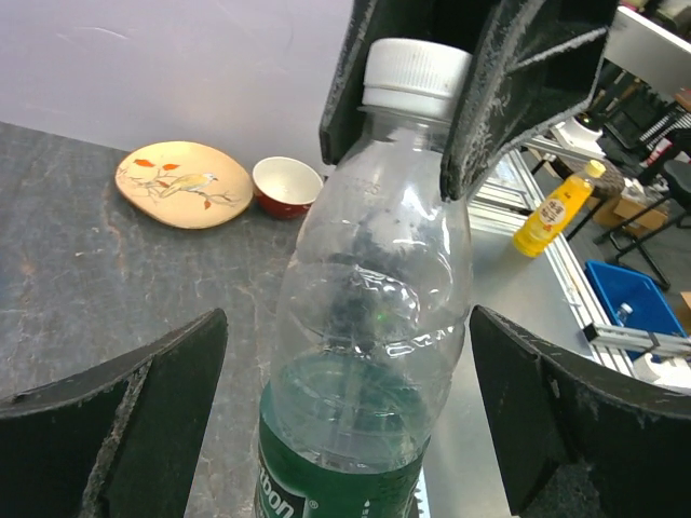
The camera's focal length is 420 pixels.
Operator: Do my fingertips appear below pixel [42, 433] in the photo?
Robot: No.
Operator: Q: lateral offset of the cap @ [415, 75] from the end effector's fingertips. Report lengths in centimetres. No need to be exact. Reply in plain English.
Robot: That's 2 cm to the right.
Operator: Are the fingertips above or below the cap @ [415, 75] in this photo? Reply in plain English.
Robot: The fingertips appear below the cap @ [415, 75] in the photo.
